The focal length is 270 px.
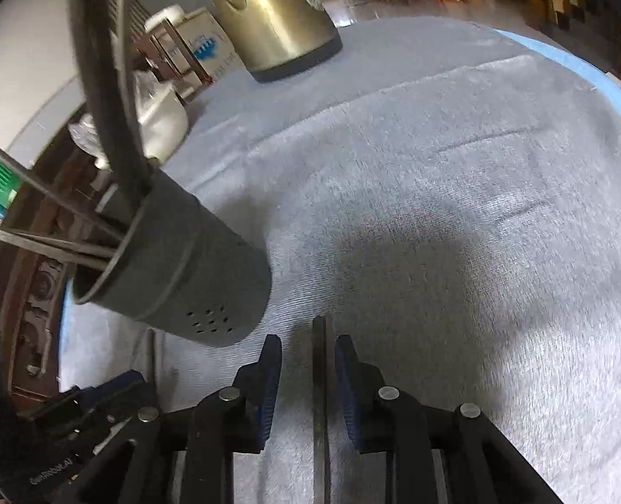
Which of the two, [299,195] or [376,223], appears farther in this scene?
[299,195]

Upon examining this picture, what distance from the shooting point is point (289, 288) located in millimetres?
167

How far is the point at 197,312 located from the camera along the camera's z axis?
0.12 m

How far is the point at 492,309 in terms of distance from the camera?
0.11 meters

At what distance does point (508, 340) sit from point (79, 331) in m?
0.47

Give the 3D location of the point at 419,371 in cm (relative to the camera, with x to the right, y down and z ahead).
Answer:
(5.4, 5.7, 11.5)

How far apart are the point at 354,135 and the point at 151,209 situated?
6.93 inches

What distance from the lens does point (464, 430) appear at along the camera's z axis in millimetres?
56

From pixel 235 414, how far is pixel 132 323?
0.714 feet

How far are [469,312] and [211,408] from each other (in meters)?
0.12

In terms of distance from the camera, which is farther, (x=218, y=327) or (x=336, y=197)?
(x=336, y=197)

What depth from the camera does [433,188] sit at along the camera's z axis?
160 mm

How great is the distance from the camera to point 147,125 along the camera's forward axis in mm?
304

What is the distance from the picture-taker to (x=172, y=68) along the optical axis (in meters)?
1.11

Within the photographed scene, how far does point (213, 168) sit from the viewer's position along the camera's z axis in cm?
28.3

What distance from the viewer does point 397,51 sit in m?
0.27

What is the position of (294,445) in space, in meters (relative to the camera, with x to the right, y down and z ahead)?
(-0.008, 0.104, 0.119)

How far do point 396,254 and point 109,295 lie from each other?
0.15 m

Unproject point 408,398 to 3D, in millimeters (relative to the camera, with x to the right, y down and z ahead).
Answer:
(31, 46, 73)

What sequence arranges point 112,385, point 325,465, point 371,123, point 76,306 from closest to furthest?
point 325,465 → point 112,385 → point 371,123 → point 76,306

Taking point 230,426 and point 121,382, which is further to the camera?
point 121,382

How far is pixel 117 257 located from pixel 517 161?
0.23m

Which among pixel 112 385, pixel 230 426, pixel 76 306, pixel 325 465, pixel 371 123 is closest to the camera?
pixel 230 426
